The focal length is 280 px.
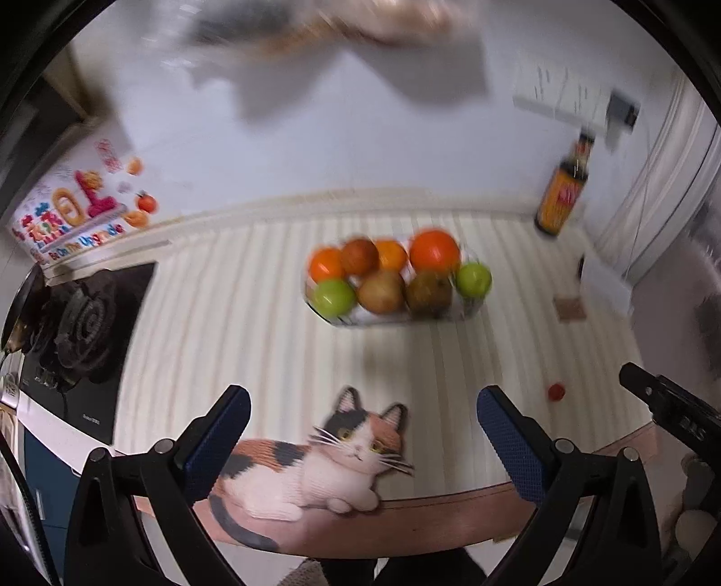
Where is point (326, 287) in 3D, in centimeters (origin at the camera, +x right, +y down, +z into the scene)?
(-4.7, -2.3, 35.2)

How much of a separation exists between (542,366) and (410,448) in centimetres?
23.2

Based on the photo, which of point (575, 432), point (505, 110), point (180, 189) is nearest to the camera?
point (575, 432)

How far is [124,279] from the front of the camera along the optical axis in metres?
0.463

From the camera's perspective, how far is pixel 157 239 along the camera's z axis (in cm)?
50.0

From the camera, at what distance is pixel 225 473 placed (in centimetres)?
28.7

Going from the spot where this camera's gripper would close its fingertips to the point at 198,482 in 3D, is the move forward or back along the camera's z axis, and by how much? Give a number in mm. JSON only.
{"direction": "back", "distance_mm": 70}

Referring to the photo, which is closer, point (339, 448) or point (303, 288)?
point (339, 448)

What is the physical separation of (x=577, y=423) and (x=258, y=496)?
46.1 cm

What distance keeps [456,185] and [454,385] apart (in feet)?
1.166

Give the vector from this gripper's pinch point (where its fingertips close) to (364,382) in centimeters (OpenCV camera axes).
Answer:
(0.3, 6.5, 22.2)

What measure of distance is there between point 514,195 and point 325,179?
0.378 m

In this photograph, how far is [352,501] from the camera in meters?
0.273

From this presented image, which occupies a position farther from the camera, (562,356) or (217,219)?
(217,219)

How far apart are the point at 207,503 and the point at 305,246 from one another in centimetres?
44.5

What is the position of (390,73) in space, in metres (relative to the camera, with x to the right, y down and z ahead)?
(0.038, -0.324, 0.283)

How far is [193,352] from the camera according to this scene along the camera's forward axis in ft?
1.239

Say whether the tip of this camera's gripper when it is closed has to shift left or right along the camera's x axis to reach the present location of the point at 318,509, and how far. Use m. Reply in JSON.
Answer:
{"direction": "left", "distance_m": 0.053}

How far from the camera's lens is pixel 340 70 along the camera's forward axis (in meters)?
0.278

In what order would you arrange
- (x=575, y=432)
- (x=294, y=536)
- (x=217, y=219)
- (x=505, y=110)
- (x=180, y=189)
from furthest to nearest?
(x=217, y=219), (x=180, y=189), (x=505, y=110), (x=575, y=432), (x=294, y=536)

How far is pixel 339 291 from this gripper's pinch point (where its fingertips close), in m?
0.230

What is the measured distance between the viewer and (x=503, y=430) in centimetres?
8.2

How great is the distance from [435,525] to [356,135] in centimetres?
55.9

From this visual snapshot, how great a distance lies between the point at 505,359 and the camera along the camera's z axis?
356 mm

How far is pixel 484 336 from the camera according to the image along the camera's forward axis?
376 millimetres

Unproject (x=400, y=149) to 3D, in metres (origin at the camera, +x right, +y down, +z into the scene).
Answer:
(0.063, -0.258, 0.402)
